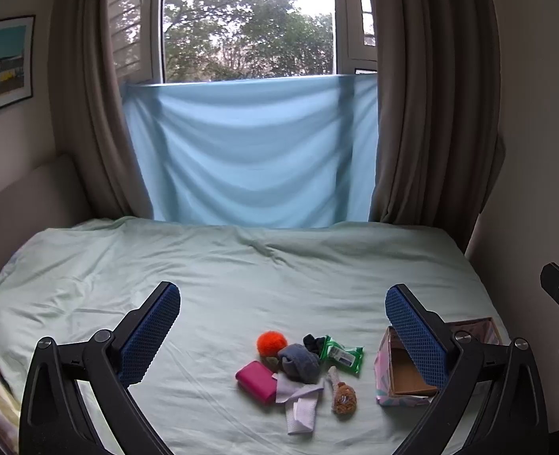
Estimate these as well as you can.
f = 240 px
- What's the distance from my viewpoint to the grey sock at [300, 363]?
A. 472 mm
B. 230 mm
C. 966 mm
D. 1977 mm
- A.
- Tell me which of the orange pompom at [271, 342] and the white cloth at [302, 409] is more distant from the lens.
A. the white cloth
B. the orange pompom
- B.
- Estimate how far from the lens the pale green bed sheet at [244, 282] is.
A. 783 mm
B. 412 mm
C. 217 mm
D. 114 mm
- A.
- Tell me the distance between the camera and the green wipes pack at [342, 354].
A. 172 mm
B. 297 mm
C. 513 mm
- C.
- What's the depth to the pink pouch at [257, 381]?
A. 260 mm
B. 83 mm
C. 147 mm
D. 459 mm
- D.
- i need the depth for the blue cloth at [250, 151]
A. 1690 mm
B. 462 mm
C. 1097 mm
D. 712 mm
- C.
